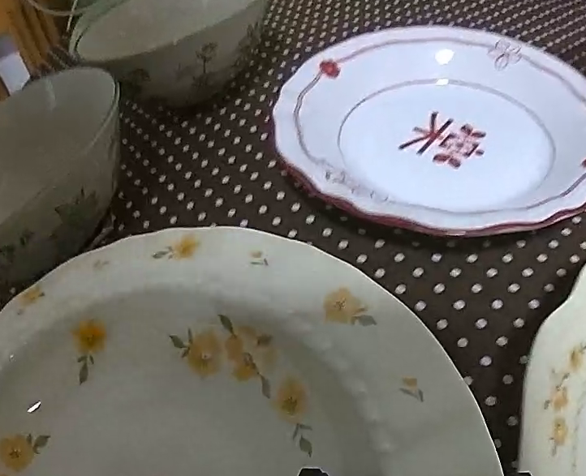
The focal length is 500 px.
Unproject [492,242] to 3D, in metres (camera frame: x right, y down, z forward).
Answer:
(0.089, 0.000, 0.215)

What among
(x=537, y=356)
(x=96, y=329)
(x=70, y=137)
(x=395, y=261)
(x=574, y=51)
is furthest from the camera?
(x=574, y=51)

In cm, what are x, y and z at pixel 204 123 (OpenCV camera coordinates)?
(-5.8, -7.4, 31.1)

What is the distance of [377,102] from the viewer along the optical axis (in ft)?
0.928

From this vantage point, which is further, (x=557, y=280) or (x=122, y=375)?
(x=557, y=280)

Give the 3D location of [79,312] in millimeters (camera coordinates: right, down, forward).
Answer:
(-75, 21, 162)

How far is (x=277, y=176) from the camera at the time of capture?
0.265 metres

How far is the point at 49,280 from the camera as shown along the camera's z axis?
0.170m

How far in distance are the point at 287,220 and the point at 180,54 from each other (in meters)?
0.111

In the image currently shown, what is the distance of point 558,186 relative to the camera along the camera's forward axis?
202mm

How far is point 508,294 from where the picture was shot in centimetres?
19.6

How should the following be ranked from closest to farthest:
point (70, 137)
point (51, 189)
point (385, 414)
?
point (385, 414)
point (51, 189)
point (70, 137)

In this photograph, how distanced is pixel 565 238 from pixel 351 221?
102 mm

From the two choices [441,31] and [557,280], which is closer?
[557,280]

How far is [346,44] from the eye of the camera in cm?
28.7

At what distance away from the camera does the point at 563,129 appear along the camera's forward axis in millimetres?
237

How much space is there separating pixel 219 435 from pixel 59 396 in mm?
63

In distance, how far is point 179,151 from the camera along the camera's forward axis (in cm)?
29.6

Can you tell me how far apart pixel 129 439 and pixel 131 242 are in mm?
65

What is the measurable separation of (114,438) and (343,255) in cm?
12.5

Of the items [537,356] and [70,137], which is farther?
[70,137]

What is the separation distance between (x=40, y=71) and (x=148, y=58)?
10.70 inches

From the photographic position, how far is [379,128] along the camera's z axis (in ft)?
0.879
